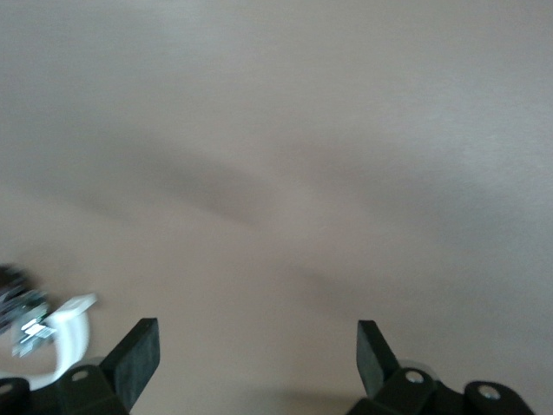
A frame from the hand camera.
[INFO] the point at 23,392 distance from lens: 9.7 cm
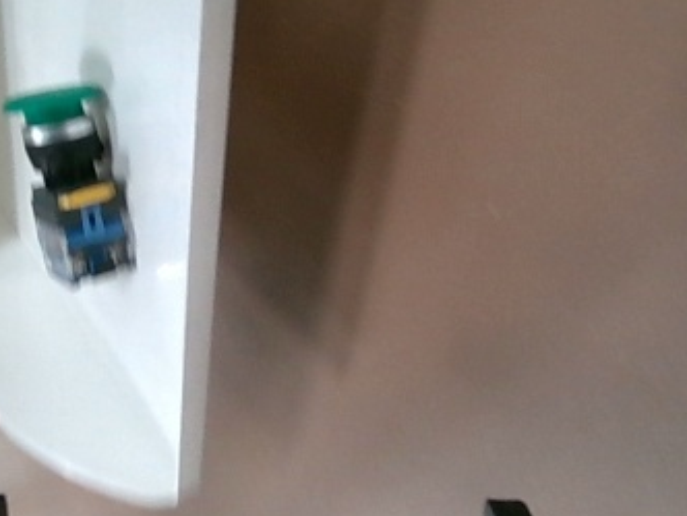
[INFO] the point at 555,353 distance from lens: 27.0 cm
